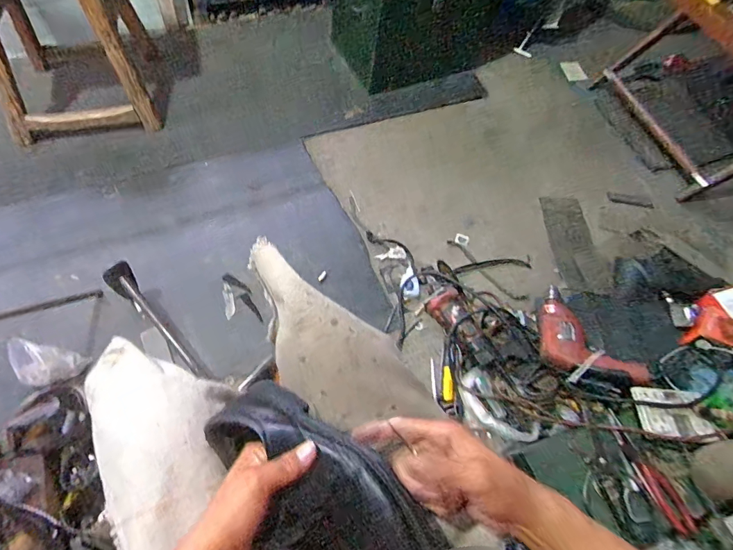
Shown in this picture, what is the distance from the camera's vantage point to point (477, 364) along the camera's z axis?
34.03 inches

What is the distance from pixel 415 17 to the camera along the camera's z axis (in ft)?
4.001

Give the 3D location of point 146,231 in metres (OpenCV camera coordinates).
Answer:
(-0.541, -0.106, 0.973)

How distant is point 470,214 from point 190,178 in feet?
2.440

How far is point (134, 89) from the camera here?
3.238 feet

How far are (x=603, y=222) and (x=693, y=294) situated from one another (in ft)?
0.832

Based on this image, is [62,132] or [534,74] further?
[534,74]

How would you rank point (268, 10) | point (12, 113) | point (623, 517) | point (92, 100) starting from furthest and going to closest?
point (268, 10) > point (92, 100) > point (12, 113) > point (623, 517)

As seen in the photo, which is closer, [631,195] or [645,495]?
[645,495]

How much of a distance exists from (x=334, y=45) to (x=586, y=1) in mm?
715

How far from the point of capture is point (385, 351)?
490 mm

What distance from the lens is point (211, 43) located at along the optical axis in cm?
133.2

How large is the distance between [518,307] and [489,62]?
752mm

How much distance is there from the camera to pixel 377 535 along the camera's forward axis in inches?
14.76

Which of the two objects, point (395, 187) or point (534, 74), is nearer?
point (395, 187)

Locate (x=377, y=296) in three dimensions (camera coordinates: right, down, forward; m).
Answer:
(0.021, 0.048, 0.962)

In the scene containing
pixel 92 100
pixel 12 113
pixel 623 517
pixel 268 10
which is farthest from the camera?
pixel 268 10

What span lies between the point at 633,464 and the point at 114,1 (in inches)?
56.67

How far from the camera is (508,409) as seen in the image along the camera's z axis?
79.1 centimetres

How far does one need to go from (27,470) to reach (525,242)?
1.090m

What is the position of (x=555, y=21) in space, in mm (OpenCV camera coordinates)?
(541, -738, 1295)

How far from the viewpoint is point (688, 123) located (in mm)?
1101

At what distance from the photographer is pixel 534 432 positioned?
77.2 centimetres
